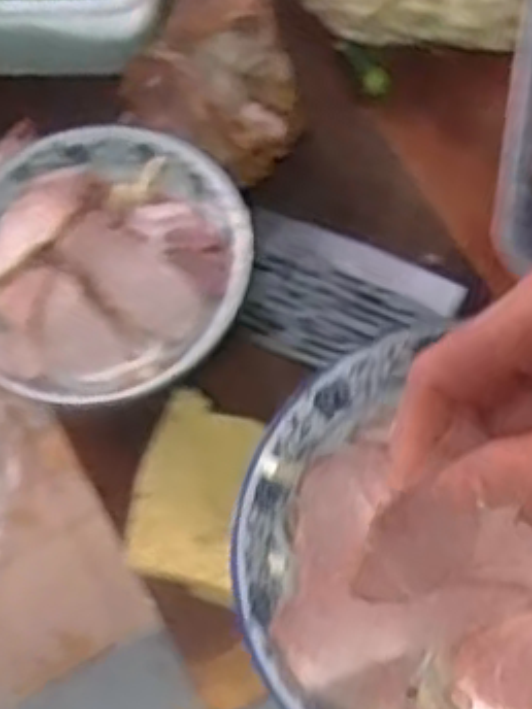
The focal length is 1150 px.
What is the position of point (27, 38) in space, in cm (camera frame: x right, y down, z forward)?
(-15.9, -21.1, 77.2)

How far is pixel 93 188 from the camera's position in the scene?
2.339 ft

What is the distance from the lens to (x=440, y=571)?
0.401 m

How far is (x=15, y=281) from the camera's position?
69.4 cm

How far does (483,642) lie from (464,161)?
420mm

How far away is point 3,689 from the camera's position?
715 millimetres

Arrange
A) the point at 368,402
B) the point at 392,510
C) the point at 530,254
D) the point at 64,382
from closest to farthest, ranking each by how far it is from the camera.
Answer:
the point at 392,510
the point at 368,402
the point at 530,254
the point at 64,382

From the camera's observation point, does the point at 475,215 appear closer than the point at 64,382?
No

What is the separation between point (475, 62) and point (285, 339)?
24.1cm

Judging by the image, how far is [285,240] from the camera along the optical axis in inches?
30.05

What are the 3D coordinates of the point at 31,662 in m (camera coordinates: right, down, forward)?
(-0.148, 0.195, 0.717)

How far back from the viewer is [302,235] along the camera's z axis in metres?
0.762

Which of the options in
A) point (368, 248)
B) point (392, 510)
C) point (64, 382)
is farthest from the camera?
point (368, 248)

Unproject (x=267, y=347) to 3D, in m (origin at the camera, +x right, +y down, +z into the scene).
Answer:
(0.001, -0.005, 0.748)

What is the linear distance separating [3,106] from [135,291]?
25.5 centimetres

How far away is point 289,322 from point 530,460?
396mm

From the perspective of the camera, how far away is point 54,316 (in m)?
0.688

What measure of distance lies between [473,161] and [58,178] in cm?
27.9

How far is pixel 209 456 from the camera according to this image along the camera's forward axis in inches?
27.16

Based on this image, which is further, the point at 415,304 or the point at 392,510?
the point at 415,304

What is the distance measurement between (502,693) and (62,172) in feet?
1.392

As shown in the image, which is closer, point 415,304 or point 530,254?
point 530,254

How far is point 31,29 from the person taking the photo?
0.767m
